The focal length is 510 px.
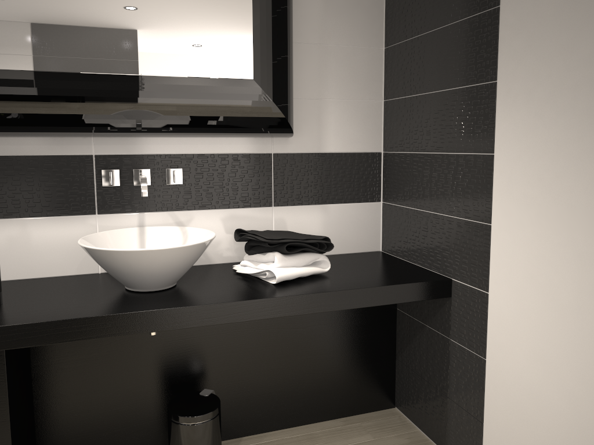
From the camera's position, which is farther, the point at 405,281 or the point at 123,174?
the point at 123,174

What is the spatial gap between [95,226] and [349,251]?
1.32 m

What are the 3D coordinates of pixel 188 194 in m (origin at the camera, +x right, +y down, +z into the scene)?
(-0.53, -0.06, 2.53)

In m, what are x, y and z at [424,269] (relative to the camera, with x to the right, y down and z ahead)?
(0.61, 0.31, 2.47)

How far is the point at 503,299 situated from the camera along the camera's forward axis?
200cm

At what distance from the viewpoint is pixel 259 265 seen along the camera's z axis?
92.1 inches

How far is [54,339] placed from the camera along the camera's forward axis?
178 centimetres

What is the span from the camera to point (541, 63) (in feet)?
5.82

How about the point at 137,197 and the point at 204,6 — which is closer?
the point at 204,6

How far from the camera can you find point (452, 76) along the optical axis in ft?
7.33

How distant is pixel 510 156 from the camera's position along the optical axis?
193 cm

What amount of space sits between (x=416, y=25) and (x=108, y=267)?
5.86ft

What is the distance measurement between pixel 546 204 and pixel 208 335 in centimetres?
158

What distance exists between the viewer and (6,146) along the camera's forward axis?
7.37 ft

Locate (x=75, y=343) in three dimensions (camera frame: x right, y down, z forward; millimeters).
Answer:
(-968, 606, 2250)

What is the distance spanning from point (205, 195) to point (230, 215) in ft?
0.53

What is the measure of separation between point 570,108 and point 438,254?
0.94 meters

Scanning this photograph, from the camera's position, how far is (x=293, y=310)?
206cm

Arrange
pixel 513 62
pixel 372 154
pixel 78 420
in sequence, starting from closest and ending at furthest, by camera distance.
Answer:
pixel 513 62 < pixel 78 420 < pixel 372 154

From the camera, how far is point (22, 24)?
1989 mm

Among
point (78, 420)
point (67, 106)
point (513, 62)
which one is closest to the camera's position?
point (513, 62)

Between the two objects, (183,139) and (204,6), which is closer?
(204,6)

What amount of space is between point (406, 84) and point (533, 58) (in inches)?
32.8
